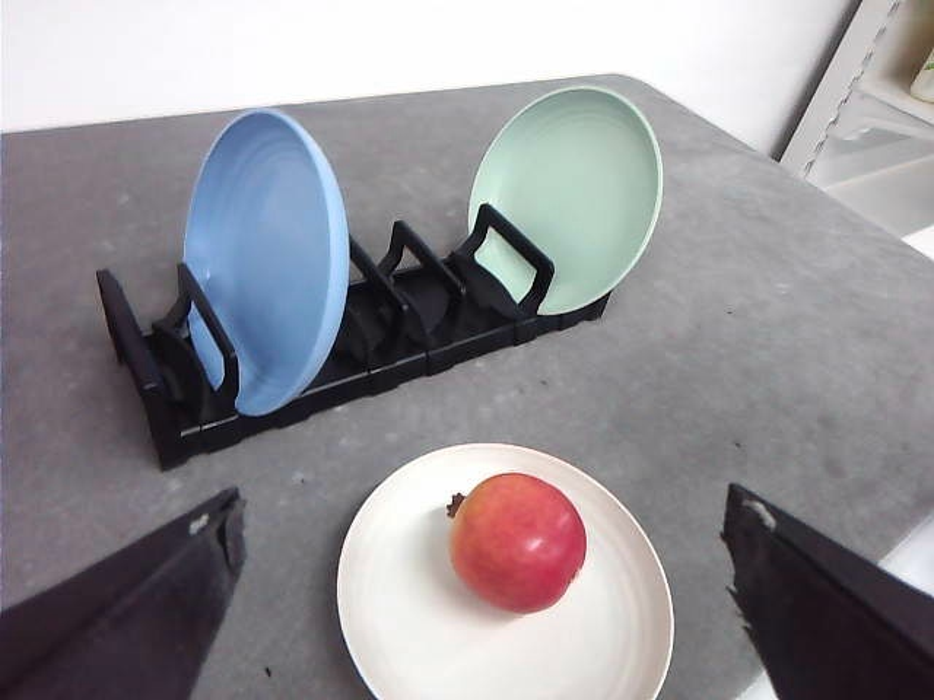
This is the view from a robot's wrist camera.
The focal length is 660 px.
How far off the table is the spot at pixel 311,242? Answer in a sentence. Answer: Measured up from the table, the spot at pixel 311,242 is at 14.0 centimeters.
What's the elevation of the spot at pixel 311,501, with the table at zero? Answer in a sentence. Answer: The spot at pixel 311,501 is 0.0 centimeters above the table.
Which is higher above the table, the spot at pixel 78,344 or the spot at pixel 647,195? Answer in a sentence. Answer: The one that's higher is the spot at pixel 647,195.
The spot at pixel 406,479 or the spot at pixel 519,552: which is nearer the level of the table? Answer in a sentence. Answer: Of the spot at pixel 406,479 and the spot at pixel 519,552, the spot at pixel 406,479 is lower.
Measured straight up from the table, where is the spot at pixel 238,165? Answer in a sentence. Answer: Relative to the table, the height of the spot at pixel 238,165 is 13.2 centimeters.
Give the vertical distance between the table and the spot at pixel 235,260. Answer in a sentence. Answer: Relative to the table, the height of the spot at pixel 235,260 is 6.8 centimeters.
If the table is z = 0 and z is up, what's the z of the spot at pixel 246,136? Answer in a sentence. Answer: Relative to the table, the height of the spot at pixel 246,136 is 15.8 centimeters.
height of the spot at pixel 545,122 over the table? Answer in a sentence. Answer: Measured up from the table, the spot at pixel 545,122 is at 14.0 centimeters.
